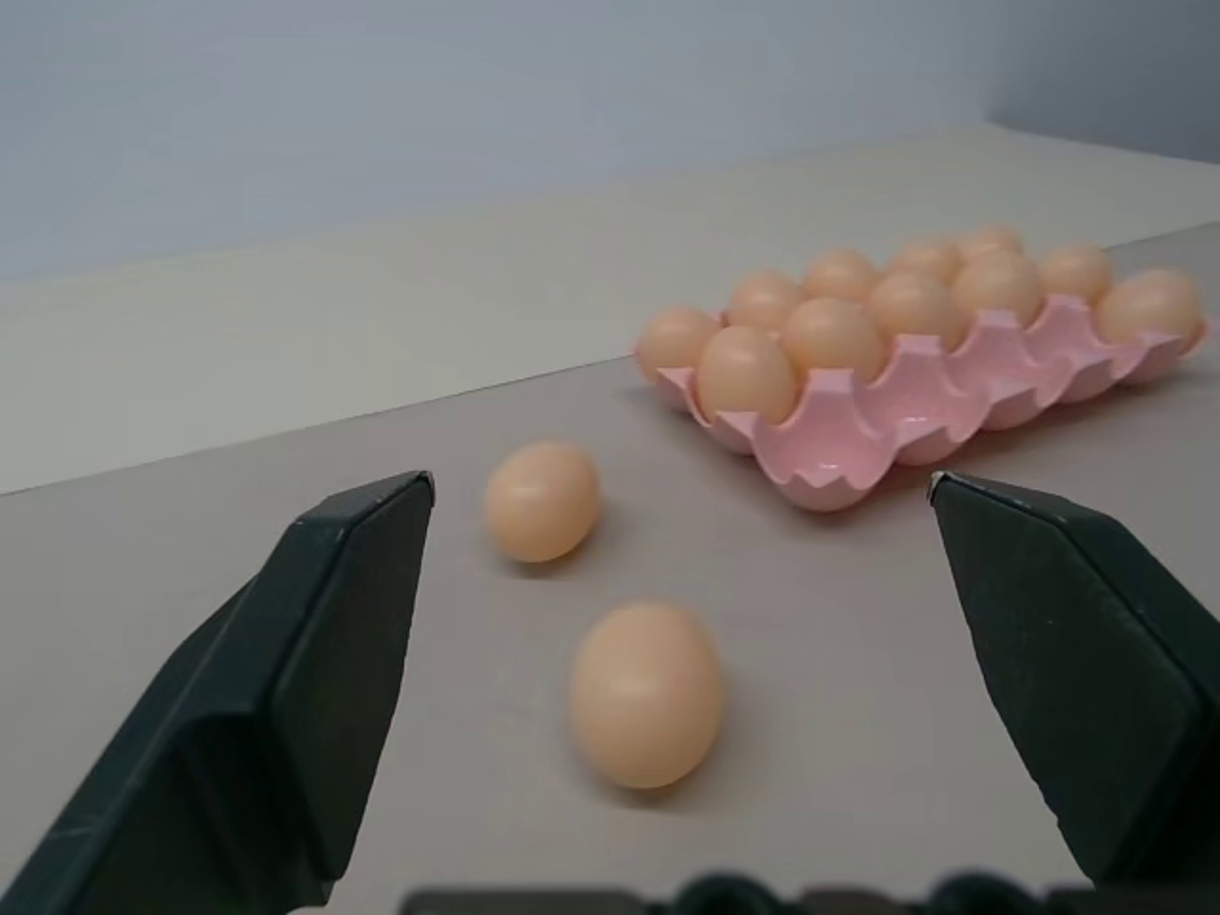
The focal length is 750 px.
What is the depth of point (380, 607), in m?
0.081
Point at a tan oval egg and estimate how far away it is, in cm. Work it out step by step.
Pixel: (645, 691)
Edge pixels: (646, 603), (646, 788)
Size in the image = 788 - 603 = 185 px
Real size ~ 4.5 cm
Distance = focal length * real size / size in the image = 750 * 4.5 / 185 = 18.2 cm
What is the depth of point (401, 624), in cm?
8.9
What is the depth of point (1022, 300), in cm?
32.8
